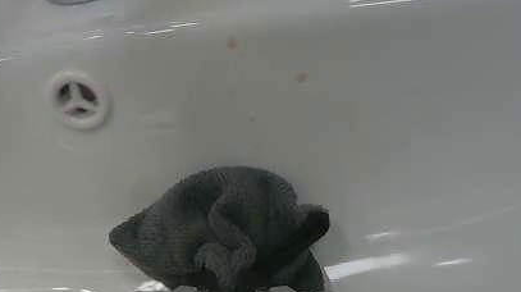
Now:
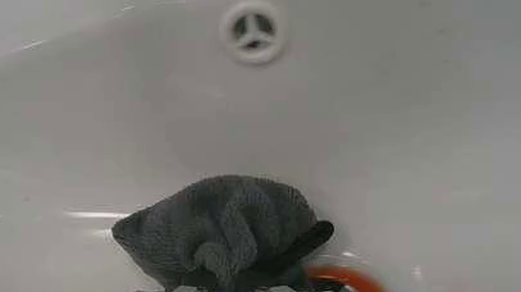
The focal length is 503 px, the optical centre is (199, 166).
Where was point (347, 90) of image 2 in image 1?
[168, 165]
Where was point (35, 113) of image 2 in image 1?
out of view
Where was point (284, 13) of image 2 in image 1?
[105, 85]
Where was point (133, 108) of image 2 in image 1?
out of view
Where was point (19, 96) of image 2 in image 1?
out of view
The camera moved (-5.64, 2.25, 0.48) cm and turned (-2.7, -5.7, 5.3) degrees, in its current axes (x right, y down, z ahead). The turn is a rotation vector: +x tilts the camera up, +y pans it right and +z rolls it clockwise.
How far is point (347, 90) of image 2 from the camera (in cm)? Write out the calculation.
Same point in image 1: (168, 165)
Lens distortion: small
With the camera's turn undone = (168, 165) rotated by (2.7, 5.7, -5.3) degrees = (217, 142)
Shift in x = 217 − 347 = -130 px
Pixels from centre = 217 − 199 = 18 px
Depth = (focal length × move right − pixels from centre × move ahead) / shift = (503 × (-5.64) − 18 × 0.48) / (-130) = (-2836.92 − 8.64) / (-130) = -2845.56 / (-130) = 21.9 cm
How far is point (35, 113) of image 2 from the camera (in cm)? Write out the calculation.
Same point in image 1: out of view, so can't triangulate
Depth by eye ≈ 25.6 cm
